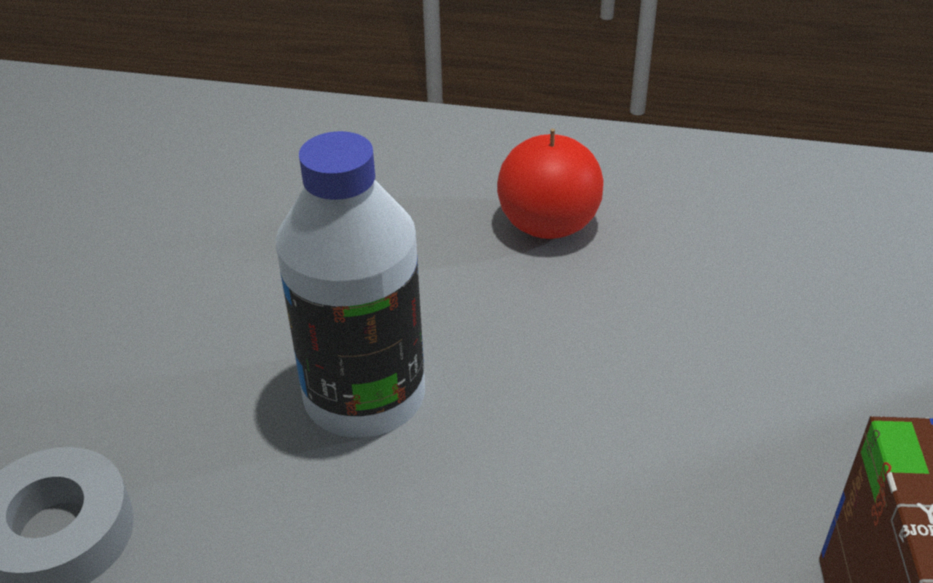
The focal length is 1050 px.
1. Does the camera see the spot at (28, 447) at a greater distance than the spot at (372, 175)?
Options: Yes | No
Yes
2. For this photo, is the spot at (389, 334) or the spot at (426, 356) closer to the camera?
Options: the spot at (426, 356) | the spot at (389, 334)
the spot at (389, 334)
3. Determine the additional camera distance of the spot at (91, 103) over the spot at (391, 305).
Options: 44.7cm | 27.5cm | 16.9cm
27.5cm
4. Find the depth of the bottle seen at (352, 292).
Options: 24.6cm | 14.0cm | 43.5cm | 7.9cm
43.5cm
